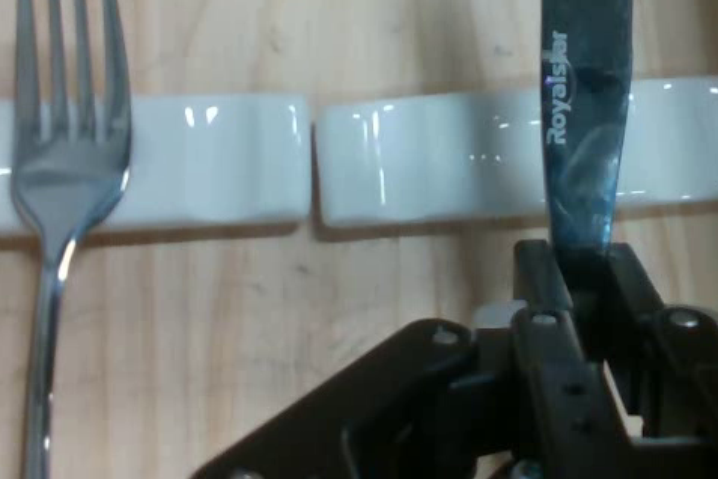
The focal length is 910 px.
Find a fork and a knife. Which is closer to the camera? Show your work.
Fork: pixel (71, 145), depth ≈ 22.8 cm
Knife: pixel (587, 38), depth ≈ 17.4 cm
Compare the depths: 17.4 < 22.8
Answer: knife
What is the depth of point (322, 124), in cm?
24.1
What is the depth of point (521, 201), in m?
0.24
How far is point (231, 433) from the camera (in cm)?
22.7
